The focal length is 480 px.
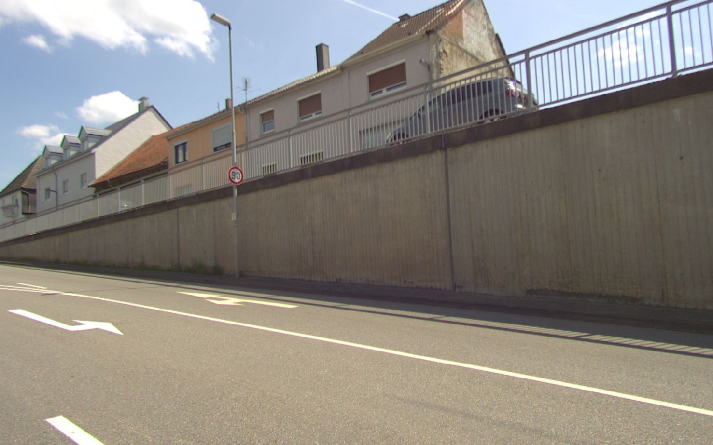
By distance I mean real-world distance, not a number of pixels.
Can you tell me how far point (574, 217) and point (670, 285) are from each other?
6.12 feet

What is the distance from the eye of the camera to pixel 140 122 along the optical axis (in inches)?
1746

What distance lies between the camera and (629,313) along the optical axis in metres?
7.44

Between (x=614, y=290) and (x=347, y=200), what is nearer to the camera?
(x=614, y=290)

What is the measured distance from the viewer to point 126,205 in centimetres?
2191

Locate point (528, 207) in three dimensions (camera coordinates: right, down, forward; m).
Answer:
(3.39, -0.28, 9.48)

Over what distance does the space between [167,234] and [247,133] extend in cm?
1047

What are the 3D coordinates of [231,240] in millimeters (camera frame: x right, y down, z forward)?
(-4158, 592, 16135)

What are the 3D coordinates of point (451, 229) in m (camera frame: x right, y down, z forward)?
(2.09, 0.14, 10.62)

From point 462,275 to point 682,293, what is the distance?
4.00 metres

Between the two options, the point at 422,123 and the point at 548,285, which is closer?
the point at 548,285

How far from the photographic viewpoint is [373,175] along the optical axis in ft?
39.9

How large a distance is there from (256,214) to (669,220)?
438 inches

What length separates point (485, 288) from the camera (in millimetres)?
10049

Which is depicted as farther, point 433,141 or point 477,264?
point 433,141

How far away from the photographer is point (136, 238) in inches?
822

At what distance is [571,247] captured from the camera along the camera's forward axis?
8.92m

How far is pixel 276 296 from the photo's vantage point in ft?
37.8

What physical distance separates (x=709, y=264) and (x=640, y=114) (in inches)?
104

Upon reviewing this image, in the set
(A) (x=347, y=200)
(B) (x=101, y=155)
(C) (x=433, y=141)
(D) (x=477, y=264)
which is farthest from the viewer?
(B) (x=101, y=155)

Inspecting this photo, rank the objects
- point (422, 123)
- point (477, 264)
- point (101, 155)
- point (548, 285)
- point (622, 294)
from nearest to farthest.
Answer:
point (622, 294), point (548, 285), point (477, 264), point (422, 123), point (101, 155)

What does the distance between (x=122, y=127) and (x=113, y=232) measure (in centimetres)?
2404

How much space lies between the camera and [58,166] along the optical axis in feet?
147
